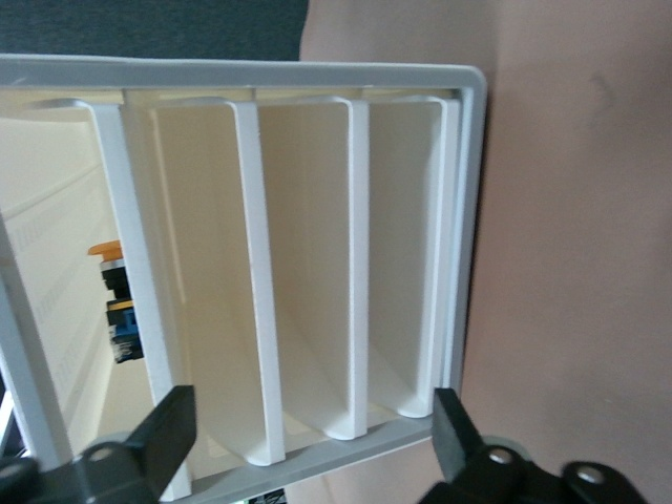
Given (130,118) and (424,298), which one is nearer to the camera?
(130,118)

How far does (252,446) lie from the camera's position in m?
0.302

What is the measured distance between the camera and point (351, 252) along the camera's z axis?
26.9 cm

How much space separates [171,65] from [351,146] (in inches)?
4.16

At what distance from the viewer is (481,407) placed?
12.25 inches

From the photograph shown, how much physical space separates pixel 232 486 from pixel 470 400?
19.0 cm

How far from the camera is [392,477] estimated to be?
48.2 centimetres

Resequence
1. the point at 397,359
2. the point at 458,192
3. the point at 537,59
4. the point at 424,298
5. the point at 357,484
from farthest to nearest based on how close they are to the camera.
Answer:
the point at 357,484 > the point at 397,359 > the point at 424,298 > the point at 458,192 > the point at 537,59

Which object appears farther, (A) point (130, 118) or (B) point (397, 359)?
(B) point (397, 359)

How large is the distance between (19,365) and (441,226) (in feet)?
0.870

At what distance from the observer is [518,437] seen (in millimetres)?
277

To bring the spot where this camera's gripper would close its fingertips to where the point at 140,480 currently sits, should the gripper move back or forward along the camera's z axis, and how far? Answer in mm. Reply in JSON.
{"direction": "back", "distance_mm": 77}

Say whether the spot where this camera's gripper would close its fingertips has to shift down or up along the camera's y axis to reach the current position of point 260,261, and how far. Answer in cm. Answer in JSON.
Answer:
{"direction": "up", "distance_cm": 5.9}

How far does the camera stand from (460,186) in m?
0.282

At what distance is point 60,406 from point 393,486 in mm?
378

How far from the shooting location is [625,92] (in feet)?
0.608

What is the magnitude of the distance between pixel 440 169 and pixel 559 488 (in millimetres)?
217

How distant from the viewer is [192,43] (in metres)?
0.796

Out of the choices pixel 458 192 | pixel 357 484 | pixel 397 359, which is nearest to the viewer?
pixel 458 192

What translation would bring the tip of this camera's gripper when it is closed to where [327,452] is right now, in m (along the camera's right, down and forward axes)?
(0.001, 0.088, 0.148)

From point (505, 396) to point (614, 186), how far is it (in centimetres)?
16.0

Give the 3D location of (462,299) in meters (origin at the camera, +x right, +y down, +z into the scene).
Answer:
(0.093, 0.033, 0.308)

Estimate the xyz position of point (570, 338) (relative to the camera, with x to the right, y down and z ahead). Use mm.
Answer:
(131, 46, 229)

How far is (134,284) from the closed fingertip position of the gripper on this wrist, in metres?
0.120

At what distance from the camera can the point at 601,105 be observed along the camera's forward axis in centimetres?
19.7

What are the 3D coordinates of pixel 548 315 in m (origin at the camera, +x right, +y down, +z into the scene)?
(0.125, 0.035, 0.241)

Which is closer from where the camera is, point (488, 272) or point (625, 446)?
point (625, 446)
